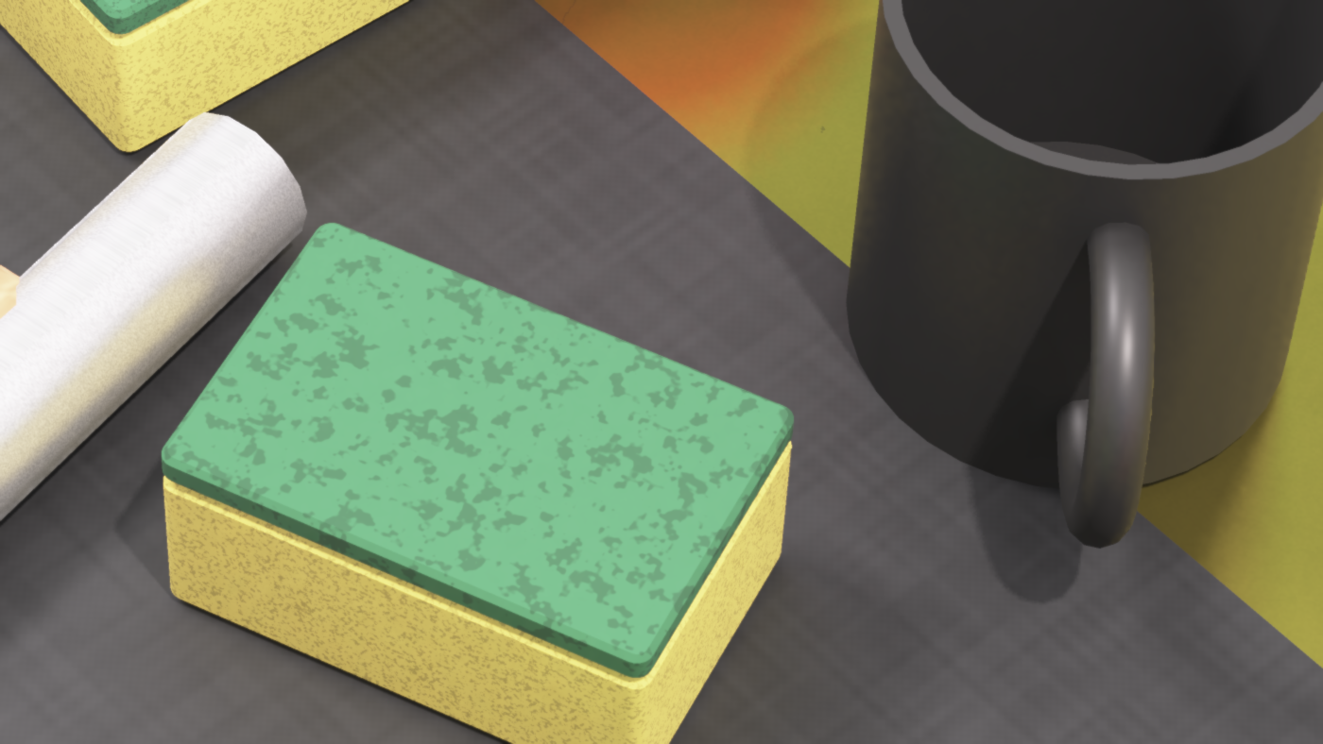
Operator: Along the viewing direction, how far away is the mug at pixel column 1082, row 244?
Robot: 76.2 cm
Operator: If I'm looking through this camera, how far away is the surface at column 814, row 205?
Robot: 85.2 cm
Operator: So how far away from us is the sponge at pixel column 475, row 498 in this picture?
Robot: 75.8 cm
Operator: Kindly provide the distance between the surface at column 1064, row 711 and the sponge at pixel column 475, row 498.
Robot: 10.4 cm
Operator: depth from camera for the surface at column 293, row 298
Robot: 78.2 cm
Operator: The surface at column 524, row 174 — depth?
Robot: 85.1 cm
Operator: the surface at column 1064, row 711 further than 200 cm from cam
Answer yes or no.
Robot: No
